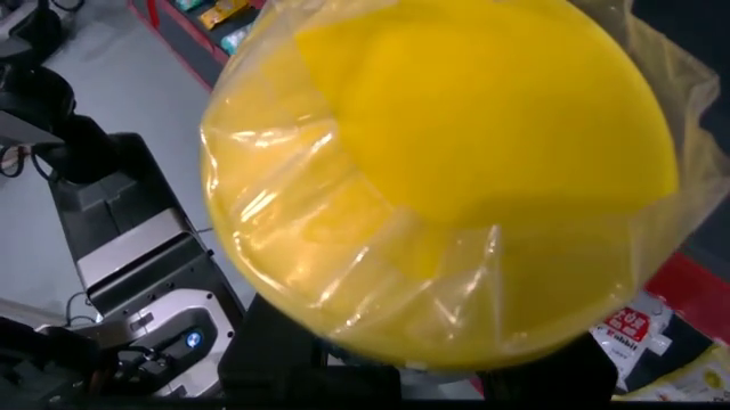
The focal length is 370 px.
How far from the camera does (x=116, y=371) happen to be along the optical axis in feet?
1.355

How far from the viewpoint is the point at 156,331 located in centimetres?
45.4

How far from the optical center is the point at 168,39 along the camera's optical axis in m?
2.017

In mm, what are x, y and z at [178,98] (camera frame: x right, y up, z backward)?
(-939, 550, -1896)

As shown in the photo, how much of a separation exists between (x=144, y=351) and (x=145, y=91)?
1938 mm

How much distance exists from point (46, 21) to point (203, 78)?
53.86 inches

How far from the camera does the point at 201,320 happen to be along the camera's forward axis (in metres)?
0.469

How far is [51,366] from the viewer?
35.2 cm

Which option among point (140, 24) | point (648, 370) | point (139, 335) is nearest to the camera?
point (139, 335)

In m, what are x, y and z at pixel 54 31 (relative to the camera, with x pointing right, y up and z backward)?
(-1.933, 1.101, -2.338)

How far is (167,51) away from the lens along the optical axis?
207.3 centimetres

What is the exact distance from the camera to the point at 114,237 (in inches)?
20.02

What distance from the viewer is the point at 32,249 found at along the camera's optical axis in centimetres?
178.8

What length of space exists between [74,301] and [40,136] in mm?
1472

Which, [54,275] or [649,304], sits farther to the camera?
[54,275]

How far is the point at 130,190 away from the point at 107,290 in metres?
0.150

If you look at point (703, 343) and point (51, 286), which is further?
point (51, 286)
